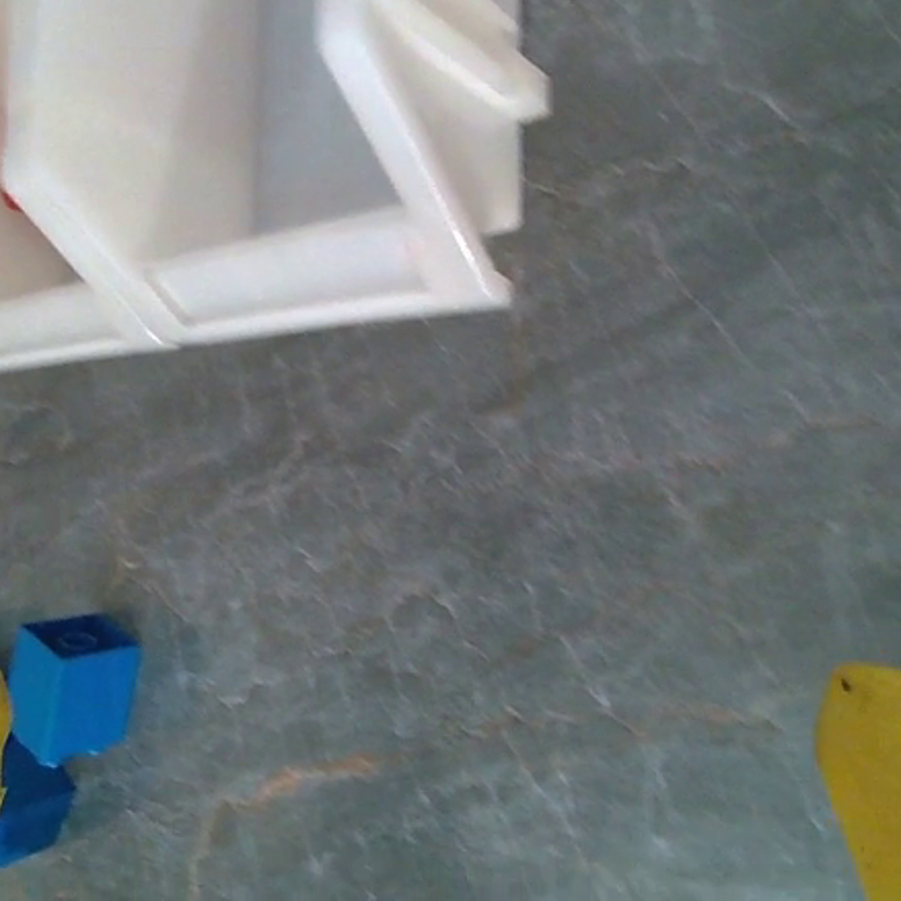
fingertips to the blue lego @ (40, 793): 28.5 cm
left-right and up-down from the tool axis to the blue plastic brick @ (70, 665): 11.8 cm to the left, then 13.1 cm down
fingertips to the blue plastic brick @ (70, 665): 22.5 cm
